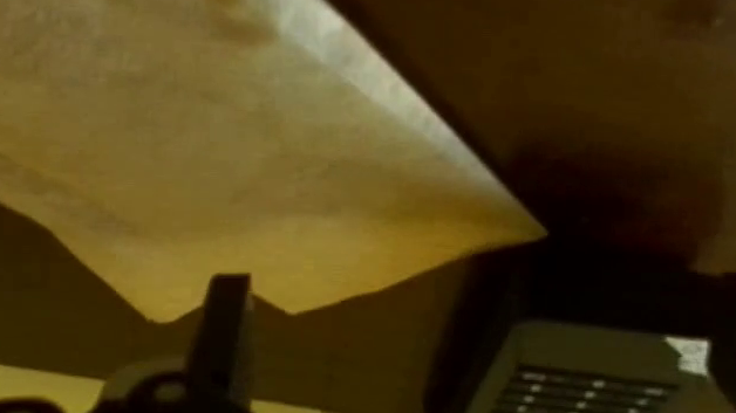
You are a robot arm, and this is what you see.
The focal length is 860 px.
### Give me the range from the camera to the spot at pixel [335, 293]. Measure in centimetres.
Approximately 24.6 centimeters.

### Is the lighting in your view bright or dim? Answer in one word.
Dim

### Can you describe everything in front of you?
A large pale yellowish sheet with an uneven lower edge and a lighter strip along one side fills much of the upper left. A dark upright part stands near the bottom left, and a greyish object with dark rows and small light marks is at the bottom right. The surroundings are mostly dark brown and the view is blurry.

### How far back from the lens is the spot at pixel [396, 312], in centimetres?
Approximately 25.8 centimeters.

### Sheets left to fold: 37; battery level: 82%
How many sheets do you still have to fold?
37 sheets

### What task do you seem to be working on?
I seem to be handling or folding a large sheet.

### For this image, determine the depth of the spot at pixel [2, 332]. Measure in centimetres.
Approximately 30.3 centimeters.

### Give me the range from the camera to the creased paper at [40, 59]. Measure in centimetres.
Approximately 17.0 centimeters.

